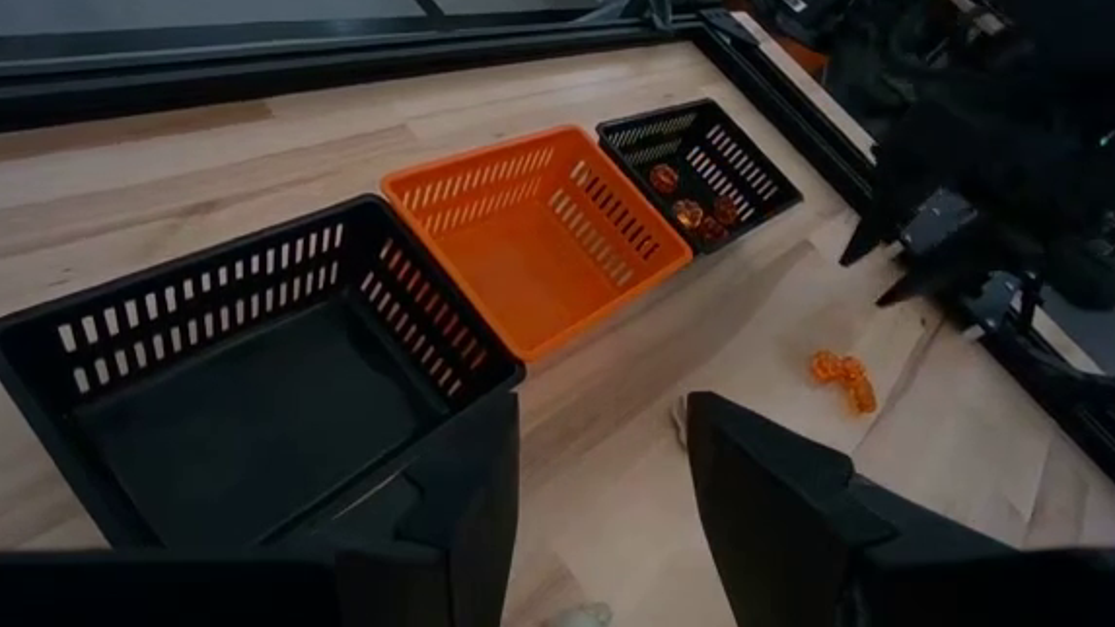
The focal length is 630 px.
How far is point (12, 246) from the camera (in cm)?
26.3
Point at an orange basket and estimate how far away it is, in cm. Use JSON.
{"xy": [549, 240], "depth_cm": 41.0}
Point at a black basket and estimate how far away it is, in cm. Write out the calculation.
Position in the image: (230, 378)
Endpoints: (214, 248), (304, 516)
Span in the image = √((304 - 214)² + (516 - 248)²) = 283 px
Actual span ≈ 11.3 cm
Depth = focal length · actual span / span in the image = 630 · 11.3 / 283 = 25.2 cm
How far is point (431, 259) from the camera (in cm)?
28.7
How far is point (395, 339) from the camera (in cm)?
31.6
